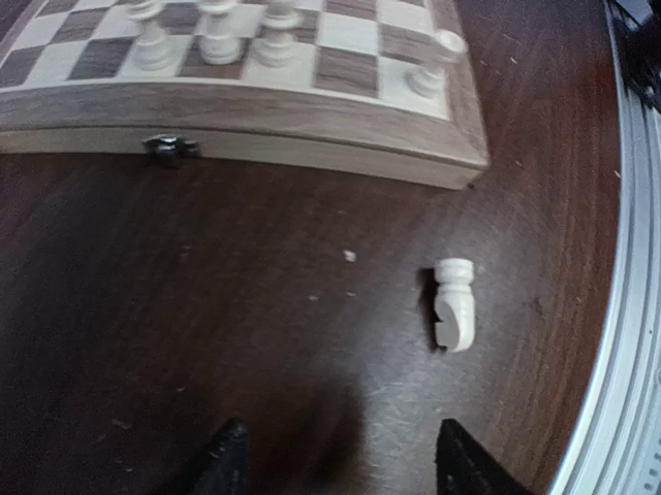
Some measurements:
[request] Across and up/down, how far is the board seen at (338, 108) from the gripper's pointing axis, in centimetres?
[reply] 0.3 centimetres left, 8.7 centimetres up.
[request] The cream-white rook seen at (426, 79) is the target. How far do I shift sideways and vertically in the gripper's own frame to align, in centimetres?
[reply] 3.7 centimetres right, 10.2 centimetres up.
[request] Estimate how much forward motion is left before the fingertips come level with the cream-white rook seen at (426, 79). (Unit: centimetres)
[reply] 9.9 centimetres.
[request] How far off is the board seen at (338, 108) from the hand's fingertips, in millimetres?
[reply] 124 millimetres.
